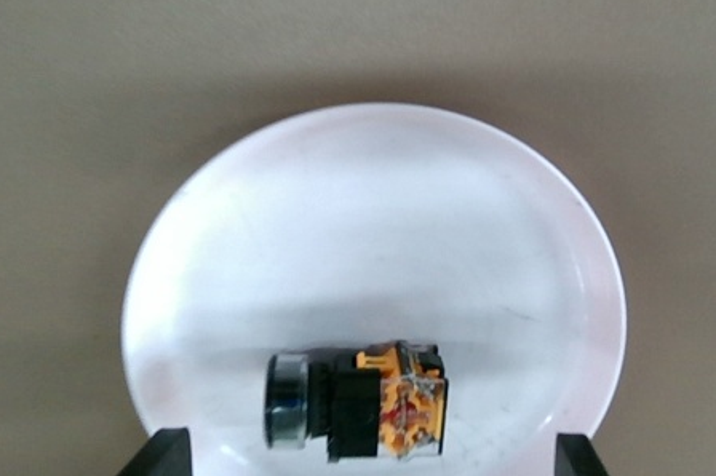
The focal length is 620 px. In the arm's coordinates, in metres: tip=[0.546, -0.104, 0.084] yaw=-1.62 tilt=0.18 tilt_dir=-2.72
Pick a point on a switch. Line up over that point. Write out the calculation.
Switch: at (360, 403)
Spot straight below the gripper: (372, 316)
Offset right in the picture ≈ -0.006 m
Offset up in the picture ≈ -0.022 m
Picture right, in the arm's axes = (cos(yaw), sin(yaw)) = (cos(-1.62), sin(-1.62)) = (-0.049, -0.999)
Picture up, in the arm's axes = (-sin(yaw), cos(yaw)) = (0.999, -0.049)
Move = offset right · picture right + offset up · picture up = -0.006 · (-0.049, -0.999) + (-0.022) · (0.999, -0.049) = (-0.022, 0.007) m
Goal = tip + move = (0.546, -0.104) + (-0.022, 0.007) = (0.524, -0.097) m
Distance to move = √((-0.022)² + 0.007²) = 0.023 m
Lined up already (within 0.02 m)? 0.023 ≥ 0.02, so no
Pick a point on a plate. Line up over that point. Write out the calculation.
Plate: at (369, 222)
Spot straight below the gripper: (372, 316)
Offset right in the picture ≈ 0.000 m
Offset up in the picture ≈ 0.039 m
Picture right, in the arm's axes = (cos(yaw), sin(yaw)) = (cos(-1.62), sin(-1.62)) = (-0.049, -0.999)
Picture up, in the arm's axes = (-sin(yaw), cos(yaw)) = (0.999, -0.049)
Move = offset right · picture right + offset up · picture up = 0.000 · (-0.049, -0.999) + 0.039 · (0.999, -0.049) = (0.039, -0.002) m
Goal = tip + move = (0.546, -0.104) + (0.039, -0.002) = (0.585, -0.106) m
Distance to move = √(0.039² + (-0.002)²) = 0.039 m
Lined up already (within 0.02 m)? 0.039 ≥ 0.02, so no
